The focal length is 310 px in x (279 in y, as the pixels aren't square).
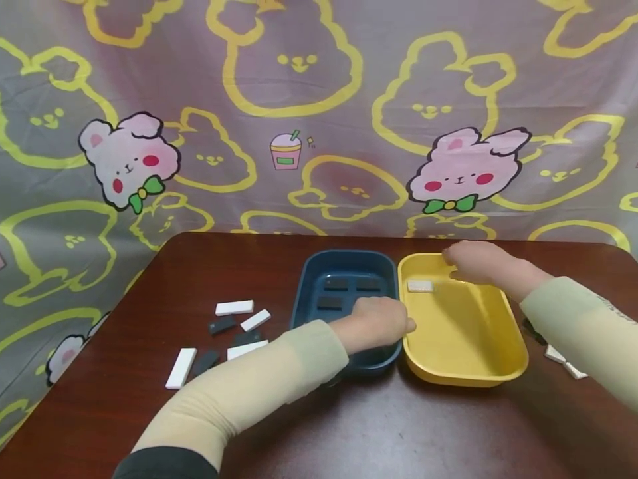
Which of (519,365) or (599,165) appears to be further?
(599,165)

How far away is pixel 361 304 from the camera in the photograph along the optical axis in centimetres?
43.6

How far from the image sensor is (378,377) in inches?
18.24

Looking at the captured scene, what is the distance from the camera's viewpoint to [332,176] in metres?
0.593

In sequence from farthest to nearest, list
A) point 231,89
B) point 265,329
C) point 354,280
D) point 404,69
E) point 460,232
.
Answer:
point 460,232, point 354,280, point 265,329, point 231,89, point 404,69

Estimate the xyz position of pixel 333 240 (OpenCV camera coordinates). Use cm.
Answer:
(3.4, 0.3, 74.6)

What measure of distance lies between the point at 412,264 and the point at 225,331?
1.181 ft

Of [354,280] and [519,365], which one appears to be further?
[354,280]

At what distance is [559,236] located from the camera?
0.633m

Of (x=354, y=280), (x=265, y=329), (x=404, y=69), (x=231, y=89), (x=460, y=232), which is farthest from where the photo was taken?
(x=460, y=232)

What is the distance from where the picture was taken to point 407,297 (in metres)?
0.569

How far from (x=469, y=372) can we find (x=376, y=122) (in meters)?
0.430

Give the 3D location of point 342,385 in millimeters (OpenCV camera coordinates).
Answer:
(35, 235, 453)

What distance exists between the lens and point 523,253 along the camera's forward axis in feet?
2.276

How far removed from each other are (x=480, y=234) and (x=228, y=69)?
58.8 centimetres

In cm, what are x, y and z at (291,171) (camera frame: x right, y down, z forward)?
(-5.2, -14.1, 59.0)

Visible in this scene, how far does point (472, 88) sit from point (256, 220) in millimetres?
500

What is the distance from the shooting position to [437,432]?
1.315 ft

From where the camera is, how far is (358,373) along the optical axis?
469mm

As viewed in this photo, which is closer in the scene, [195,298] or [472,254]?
[472,254]

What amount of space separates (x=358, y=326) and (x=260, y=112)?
390mm

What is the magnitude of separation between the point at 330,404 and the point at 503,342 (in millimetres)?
282

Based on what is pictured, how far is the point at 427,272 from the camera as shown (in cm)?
57.9
